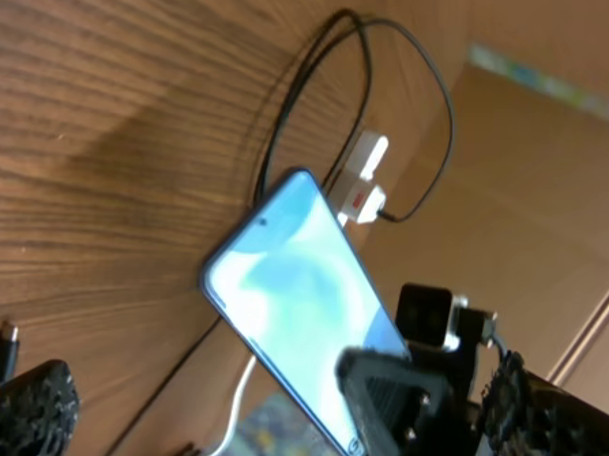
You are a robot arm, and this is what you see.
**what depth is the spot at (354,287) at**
Seen from the camera, the spot at (354,287) lies at a depth of 23.1cm.

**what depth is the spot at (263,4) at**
Seen from the camera, the spot at (263,4) lies at a depth of 25.1cm.

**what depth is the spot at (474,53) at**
Seen from the camera, the spot at (474,53) lies at a depth of 85.8cm.

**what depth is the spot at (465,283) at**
Seen from the camera, the spot at (465,283) lies at a depth of 86.7cm.

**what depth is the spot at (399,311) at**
Seen from the camera, the spot at (399,311) lies at a depth of 31.2cm.

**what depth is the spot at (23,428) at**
Seen from the camera, the spot at (23,428) lies at a depth of 7.6cm.

